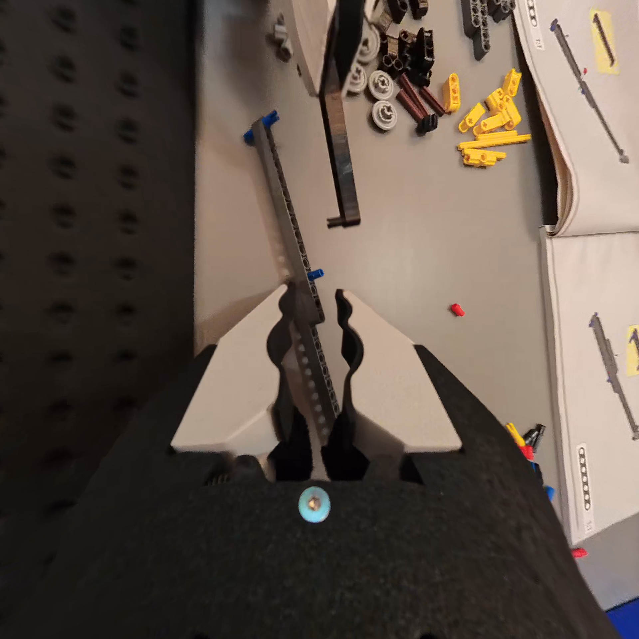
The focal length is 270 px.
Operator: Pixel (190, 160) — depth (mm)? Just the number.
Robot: 143
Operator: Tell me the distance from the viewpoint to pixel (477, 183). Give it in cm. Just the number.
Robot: 20.8
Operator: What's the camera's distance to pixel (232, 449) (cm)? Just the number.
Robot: 6.3
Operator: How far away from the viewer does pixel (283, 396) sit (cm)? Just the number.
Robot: 7.6
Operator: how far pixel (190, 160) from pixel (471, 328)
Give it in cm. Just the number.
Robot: 21.7
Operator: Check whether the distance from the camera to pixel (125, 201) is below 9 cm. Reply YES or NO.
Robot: NO
